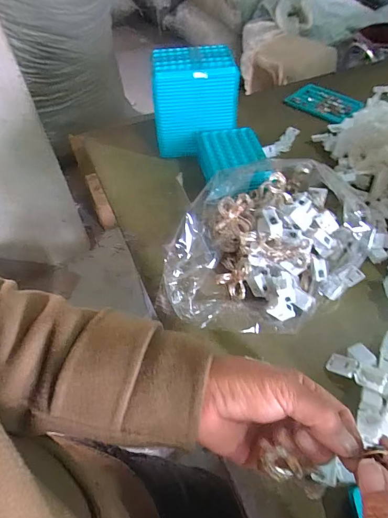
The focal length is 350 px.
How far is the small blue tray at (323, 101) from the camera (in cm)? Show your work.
Endpoints: (283, 99), (363, 106)
Real size ≈ 15.7 cm
Apparent size = √((363 − 283)² + (106 − 99)²) = 80 px
Distance = focal length × real size / apparent size = 350 × 15.7 / 80 = 68.7 cm
